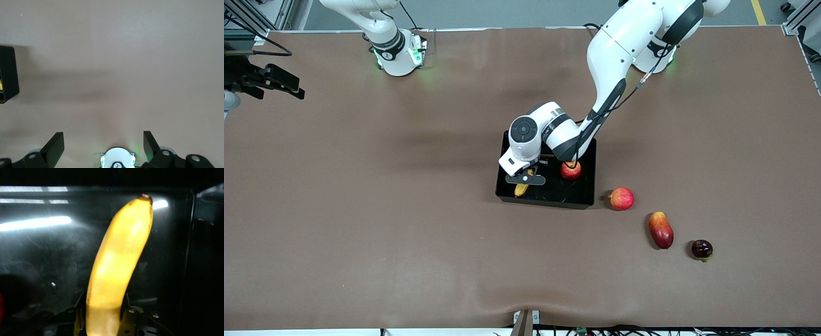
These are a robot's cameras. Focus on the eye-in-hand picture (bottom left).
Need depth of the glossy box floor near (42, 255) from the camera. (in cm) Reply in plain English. The z-distance from the camera to the glossy box floor near (42, 255) is 15.1 cm.
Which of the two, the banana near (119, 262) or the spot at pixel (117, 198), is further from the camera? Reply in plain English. Depth comparison of the banana near (119, 262) and the spot at pixel (117, 198): the farther is the spot at pixel (117, 198).
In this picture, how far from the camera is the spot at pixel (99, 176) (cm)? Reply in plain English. From the lens, the spot at pixel (99, 176) is about 12.7 cm away.
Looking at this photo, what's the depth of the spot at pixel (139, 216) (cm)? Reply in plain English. The spot at pixel (139, 216) has a depth from the camera of 10.4 cm.
